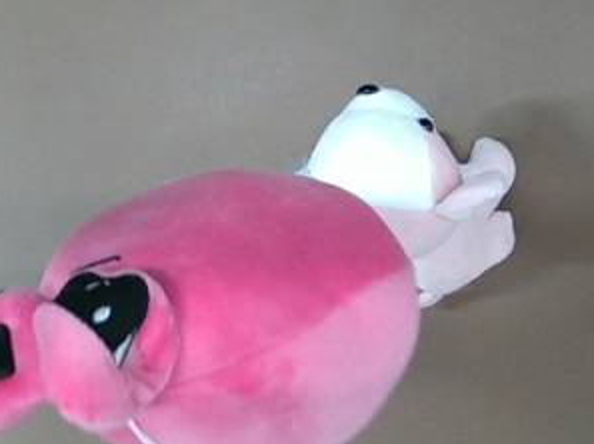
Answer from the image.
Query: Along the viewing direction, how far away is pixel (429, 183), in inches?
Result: 18.6
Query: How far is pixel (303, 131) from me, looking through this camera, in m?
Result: 0.685
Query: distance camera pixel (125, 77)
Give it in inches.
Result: 31.1
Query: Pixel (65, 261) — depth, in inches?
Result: 10.3
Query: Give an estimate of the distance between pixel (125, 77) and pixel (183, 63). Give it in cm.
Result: 7.9
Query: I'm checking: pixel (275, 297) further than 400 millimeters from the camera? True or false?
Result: false
